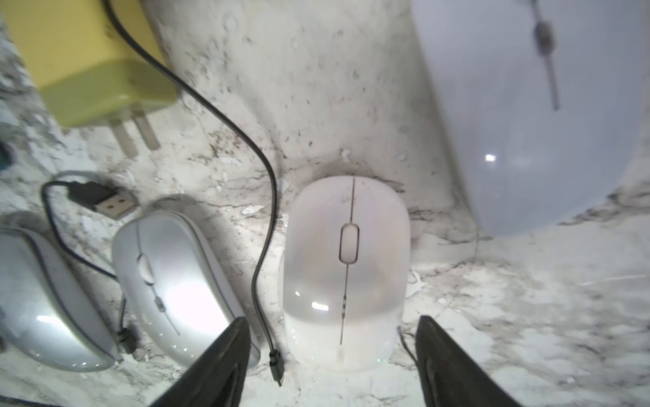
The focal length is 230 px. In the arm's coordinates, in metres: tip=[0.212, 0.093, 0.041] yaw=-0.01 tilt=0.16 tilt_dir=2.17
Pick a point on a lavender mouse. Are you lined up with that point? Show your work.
Lavender mouse: at (527, 122)
Where the gripper would land: (329, 317)
Gap right in the picture ≈ 0.065 m
Gap up in the picture ≈ 0.078 m
Picture right, in the arm's axes = (cos(yaw), sin(yaw)) = (cos(-0.01), sin(-0.01)) = (1.000, -0.010)
Picture up, in the arm's axes = (-sin(yaw), cos(yaw)) = (0.010, 1.000)
Move = gap right × picture right + gap up × picture up = 0.065 × (1.000, -0.010) + 0.078 × (0.010, 1.000) = (0.066, 0.077) m
New position = tip + move = (0.212, 0.093) + (0.066, 0.077) = (0.278, 0.170) m
Length of the move = √(0.066² + 0.077²) = 0.101 m
Lined up (within 0.02 m)? 0.101 ≥ 0.02, so no
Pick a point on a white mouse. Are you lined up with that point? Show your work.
White mouse: at (346, 272)
Where the gripper would land: (329, 317)
Gap right in the picture ≈ 0.007 m
Gap up in the picture ≈ 0.021 m
Picture right, in the arm's axes = (cos(yaw), sin(yaw)) = (cos(-0.01), sin(-0.01)) = (1.000, -0.010)
Picture up, in the arm's axes = (-sin(yaw), cos(yaw)) = (0.010, 1.000)
Move = gap right × picture right + gap up × picture up = 0.007 × (1.000, -0.010) + 0.021 × (0.010, 1.000) = (0.007, 0.021) m
New position = tip + move = (0.212, 0.093) + (0.007, 0.021) = (0.219, 0.114) m
Length of the move = √(0.007² + 0.021²) = 0.022 m
Lined up (within 0.02 m)? 0.022 ≥ 0.02, so no
